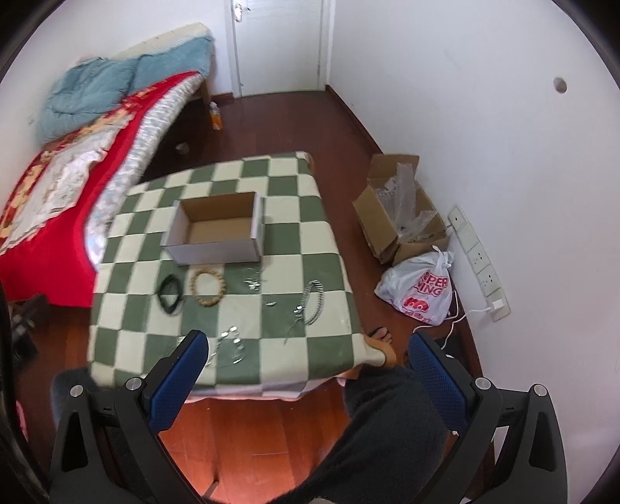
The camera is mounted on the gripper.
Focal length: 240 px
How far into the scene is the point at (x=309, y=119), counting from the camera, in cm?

Around 159.9 cm

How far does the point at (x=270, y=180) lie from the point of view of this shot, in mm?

Around 563 mm

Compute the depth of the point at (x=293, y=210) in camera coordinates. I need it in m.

Around 0.512 m

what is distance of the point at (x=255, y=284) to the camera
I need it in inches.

Around 16.5 in

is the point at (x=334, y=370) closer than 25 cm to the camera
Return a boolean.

False

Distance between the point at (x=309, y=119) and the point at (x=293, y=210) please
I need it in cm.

Around 146.5 cm

